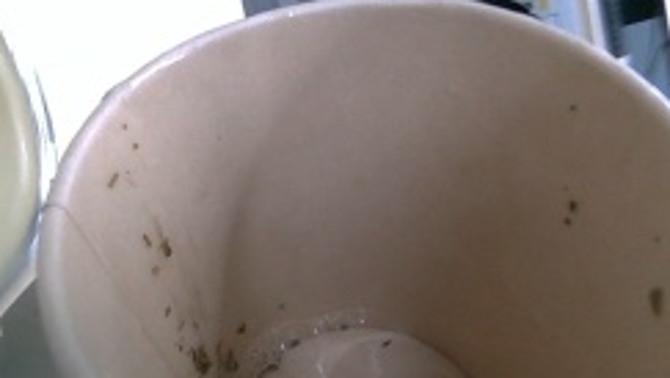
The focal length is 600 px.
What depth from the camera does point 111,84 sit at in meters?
0.31

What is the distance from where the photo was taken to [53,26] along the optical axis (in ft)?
0.93

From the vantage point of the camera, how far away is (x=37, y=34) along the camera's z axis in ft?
0.90

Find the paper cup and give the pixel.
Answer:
(401, 249)

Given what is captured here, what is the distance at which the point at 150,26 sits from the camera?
337 millimetres

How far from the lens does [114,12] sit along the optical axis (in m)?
0.32

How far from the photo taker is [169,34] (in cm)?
34.9
